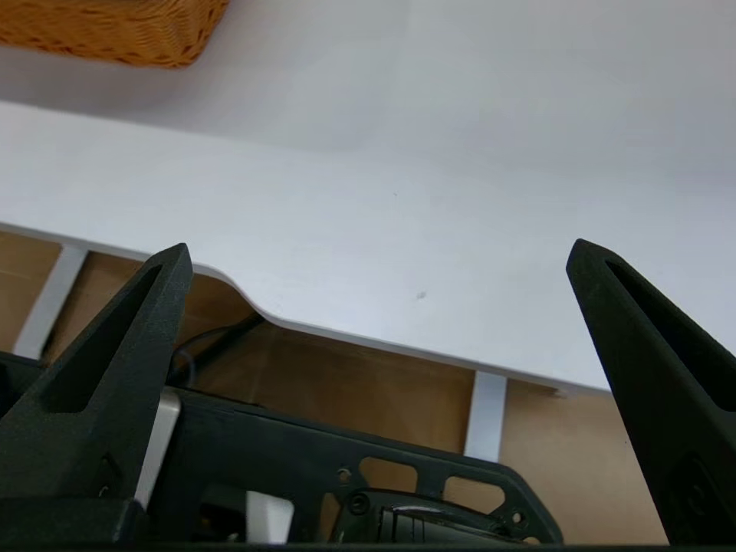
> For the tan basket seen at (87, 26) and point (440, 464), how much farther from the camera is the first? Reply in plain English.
How much farther the tan basket seen at (87, 26) is than point (440, 464) from the camera: 8.3 cm.
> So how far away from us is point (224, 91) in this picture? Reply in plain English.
Point (224, 91) has a depth from the camera of 39.4 cm.
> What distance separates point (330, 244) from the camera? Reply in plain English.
In camera coordinates, point (330, 244) has a depth of 33.2 cm.
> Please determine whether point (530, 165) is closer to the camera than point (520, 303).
no
